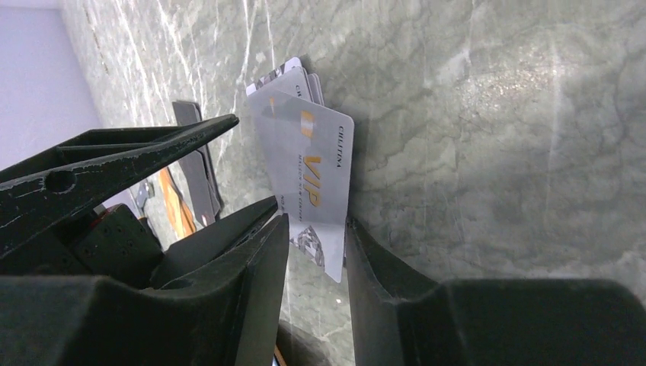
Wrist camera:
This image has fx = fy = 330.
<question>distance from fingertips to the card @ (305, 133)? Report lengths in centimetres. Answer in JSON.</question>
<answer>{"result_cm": 4.1}</answer>
